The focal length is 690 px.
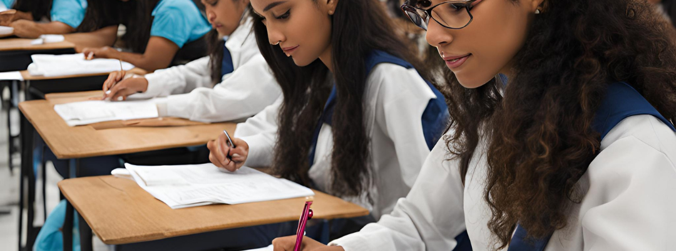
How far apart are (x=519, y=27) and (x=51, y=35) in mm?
1496

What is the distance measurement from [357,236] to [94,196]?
0.67m

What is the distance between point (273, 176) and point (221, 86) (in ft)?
2.70

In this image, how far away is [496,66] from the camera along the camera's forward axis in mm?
984

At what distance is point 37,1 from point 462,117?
1195 mm

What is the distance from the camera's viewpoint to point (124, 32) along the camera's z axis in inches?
98.2

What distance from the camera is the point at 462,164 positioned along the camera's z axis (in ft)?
3.91

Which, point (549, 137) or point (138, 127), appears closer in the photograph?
point (549, 137)

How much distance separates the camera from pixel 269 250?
1.33 m

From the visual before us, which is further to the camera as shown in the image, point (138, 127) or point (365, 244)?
point (138, 127)

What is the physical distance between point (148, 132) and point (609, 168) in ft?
5.48

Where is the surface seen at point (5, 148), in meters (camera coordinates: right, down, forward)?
(-1.89, 0.13, 3.89)

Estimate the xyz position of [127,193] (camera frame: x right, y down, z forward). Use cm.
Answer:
(-49, 16, 160)

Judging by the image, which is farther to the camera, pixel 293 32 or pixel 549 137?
pixel 293 32

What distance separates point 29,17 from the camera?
5.78 feet

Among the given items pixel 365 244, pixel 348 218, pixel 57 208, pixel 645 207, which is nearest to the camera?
pixel 645 207

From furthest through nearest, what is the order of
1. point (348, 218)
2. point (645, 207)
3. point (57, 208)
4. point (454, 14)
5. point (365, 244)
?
point (57, 208) > point (348, 218) > point (365, 244) > point (454, 14) > point (645, 207)

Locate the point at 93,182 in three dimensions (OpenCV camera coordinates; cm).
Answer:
(-60, 14, 168)

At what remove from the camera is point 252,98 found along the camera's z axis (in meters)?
2.52

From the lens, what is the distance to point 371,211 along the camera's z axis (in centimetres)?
186

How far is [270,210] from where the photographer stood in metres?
1.49

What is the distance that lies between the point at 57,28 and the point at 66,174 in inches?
17.4

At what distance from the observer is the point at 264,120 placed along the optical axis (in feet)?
7.31
